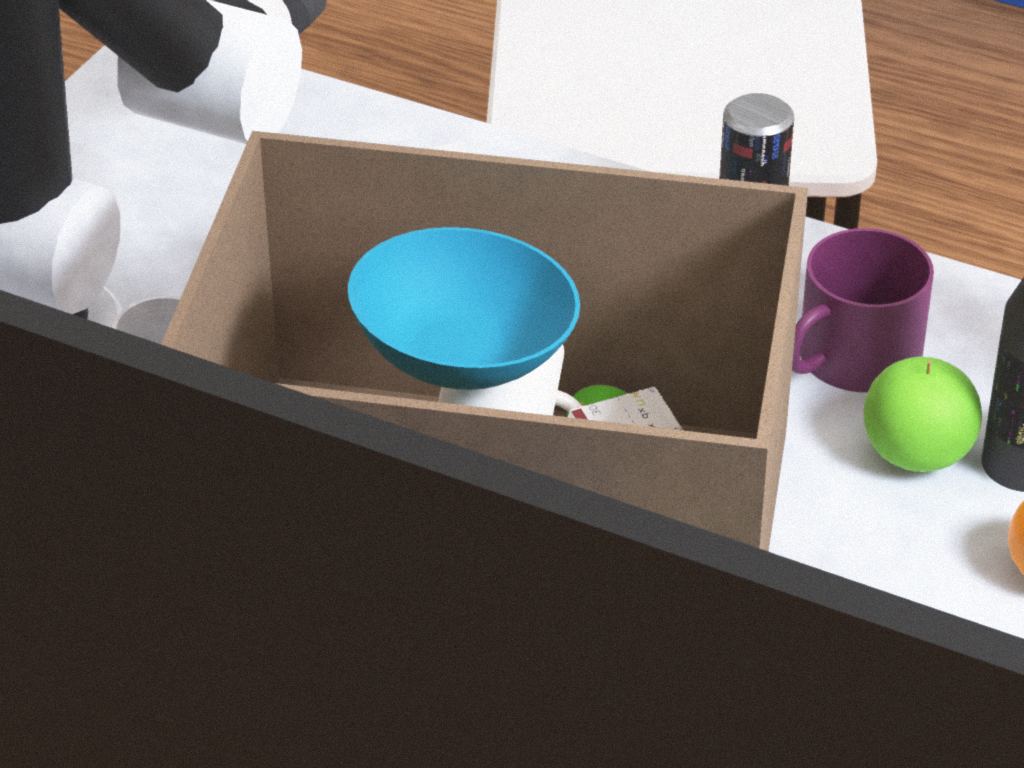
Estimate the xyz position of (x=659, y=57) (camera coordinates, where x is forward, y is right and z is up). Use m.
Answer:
(3.122, 0.173, 0.383)

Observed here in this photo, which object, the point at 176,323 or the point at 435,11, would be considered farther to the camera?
the point at 435,11

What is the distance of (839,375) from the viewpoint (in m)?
1.942

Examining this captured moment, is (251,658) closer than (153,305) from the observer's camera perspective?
Yes

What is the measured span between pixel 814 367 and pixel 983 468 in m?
0.144

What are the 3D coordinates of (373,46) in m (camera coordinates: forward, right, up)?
(3.957, -0.206, 0.502)

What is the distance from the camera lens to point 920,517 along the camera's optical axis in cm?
184.8

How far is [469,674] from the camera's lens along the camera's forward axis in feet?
4.224

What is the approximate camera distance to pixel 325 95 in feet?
7.320

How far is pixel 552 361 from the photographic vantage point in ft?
5.865

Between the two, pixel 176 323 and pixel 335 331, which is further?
pixel 335 331

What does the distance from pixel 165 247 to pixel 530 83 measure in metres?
1.074

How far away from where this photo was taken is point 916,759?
1177 mm

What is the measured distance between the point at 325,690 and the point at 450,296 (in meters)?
0.489

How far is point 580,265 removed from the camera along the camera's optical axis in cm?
183.6

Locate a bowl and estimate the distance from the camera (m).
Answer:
(463, 306), 1.786 m

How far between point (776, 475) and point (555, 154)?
466 mm

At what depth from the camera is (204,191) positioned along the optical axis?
83.91 inches
